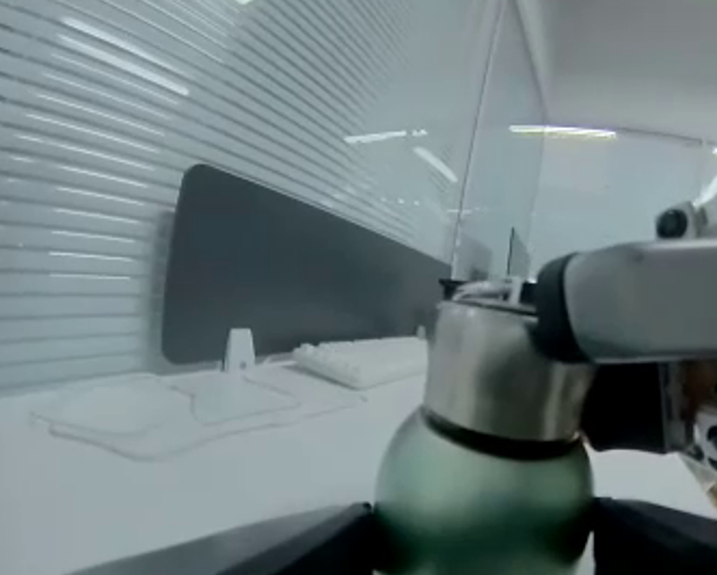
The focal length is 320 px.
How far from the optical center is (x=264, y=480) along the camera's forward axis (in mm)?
200

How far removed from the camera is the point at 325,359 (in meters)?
0.463

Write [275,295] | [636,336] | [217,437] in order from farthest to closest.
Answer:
1. [275,295]
2. [217,437]
3. [636,336]

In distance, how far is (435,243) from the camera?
0.966 m

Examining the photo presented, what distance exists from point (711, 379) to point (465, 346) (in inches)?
4.88

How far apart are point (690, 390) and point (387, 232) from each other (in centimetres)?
71.3

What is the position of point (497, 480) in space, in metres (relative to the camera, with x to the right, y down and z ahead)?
(0.034, 0.051, 0.069)

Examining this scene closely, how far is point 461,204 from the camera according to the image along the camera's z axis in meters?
1.057

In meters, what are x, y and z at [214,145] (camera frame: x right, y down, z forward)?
(-0.199, -0.190, 0.450)

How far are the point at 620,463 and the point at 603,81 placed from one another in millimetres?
2568

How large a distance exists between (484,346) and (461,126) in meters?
1.088

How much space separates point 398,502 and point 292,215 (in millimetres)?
464

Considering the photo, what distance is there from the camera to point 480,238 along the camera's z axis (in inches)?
48.50

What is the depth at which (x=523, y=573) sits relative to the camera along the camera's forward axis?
0.063 metres

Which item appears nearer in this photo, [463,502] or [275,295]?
[463,502]

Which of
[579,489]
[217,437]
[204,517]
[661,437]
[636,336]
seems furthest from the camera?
[217,437]

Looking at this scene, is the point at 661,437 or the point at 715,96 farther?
the point at 715,96

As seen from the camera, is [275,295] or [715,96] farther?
[715,96]

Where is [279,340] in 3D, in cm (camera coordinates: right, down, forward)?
(-12.1, 7.8, 51.2)

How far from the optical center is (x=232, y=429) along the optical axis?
10.88 inches

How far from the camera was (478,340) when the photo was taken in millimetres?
82

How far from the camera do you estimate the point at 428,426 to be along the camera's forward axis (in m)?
0.088

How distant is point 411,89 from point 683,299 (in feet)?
2.831
